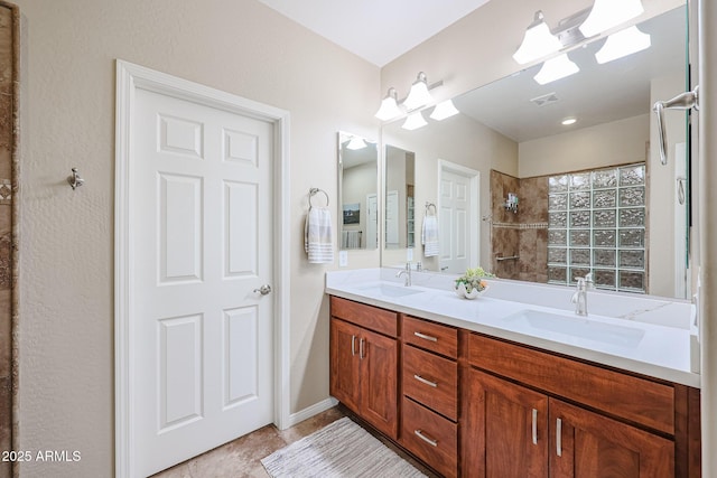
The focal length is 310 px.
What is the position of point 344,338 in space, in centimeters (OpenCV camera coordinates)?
(-9, 65, 200)

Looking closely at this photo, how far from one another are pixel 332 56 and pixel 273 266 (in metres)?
1.52

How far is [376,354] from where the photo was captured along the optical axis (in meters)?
1.74

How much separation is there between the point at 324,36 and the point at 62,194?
177cm

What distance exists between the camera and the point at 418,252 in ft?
7.54

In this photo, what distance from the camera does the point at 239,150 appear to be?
1.82 meters

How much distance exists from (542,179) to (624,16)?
741 millimetres

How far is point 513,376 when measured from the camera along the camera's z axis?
1170 millimetres

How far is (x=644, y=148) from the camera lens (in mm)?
1335

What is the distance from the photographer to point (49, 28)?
4.06 ft

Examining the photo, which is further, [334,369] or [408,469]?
[334,369]

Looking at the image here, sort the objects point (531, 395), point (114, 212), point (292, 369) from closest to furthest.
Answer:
point (531, 395)
point (114, 212)
point (292, 369)

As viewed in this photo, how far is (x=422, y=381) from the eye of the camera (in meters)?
1.49

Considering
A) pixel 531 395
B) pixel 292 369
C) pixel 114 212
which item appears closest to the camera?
pixel 531 395

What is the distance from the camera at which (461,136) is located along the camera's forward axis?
2029 millimetres

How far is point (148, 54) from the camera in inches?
57.8

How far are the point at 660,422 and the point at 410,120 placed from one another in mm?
2052

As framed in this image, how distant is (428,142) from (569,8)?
0.98m

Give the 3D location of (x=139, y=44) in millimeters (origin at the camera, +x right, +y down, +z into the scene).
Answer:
(-1027, -914, 1444)

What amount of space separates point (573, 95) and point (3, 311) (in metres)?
2.61

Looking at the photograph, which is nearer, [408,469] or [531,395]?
[531,395]

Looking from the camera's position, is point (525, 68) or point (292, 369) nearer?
point (525, 68)

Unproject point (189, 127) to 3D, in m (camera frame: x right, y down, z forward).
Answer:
(-0.90, -0.60, 1.64)
